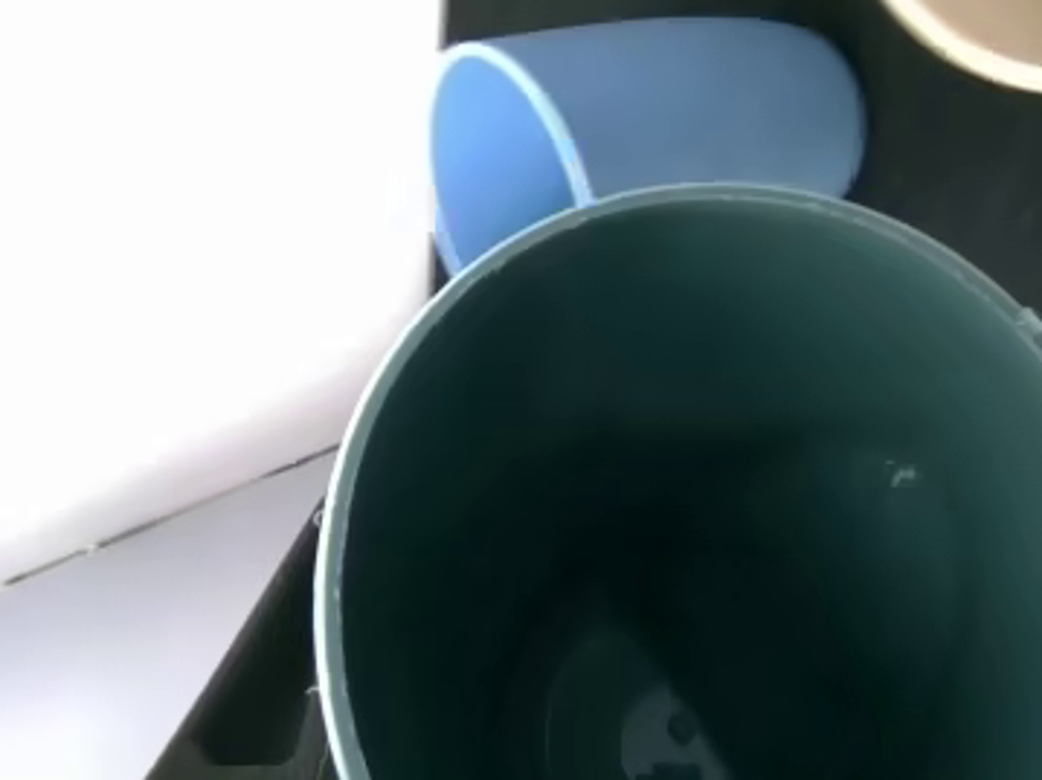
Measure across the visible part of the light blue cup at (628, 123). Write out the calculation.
Actual size ~ 11.3 cm
Opposite edges: (435, 162), (853, 79)
Apparent size = sqrt((853 - 435)**2 + (162 - 79)**2) = 426 px
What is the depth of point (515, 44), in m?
0.212
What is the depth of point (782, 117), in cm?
23.4
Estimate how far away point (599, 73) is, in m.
0.210
